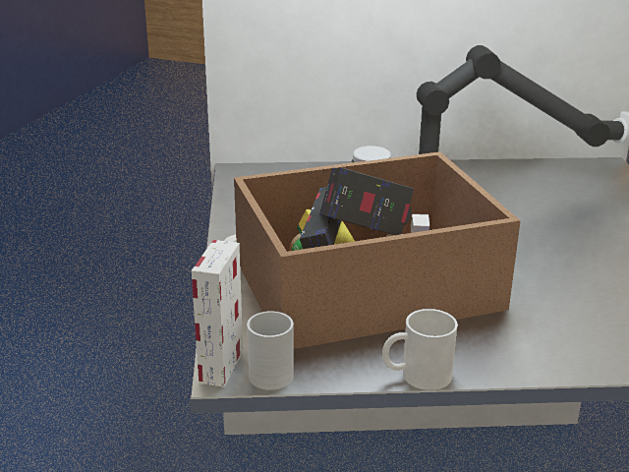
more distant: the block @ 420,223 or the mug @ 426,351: the block
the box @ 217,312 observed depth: 1.25 m
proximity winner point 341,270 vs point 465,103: point 341,270
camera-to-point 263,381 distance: 1.30 m
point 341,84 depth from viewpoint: 1.98 m
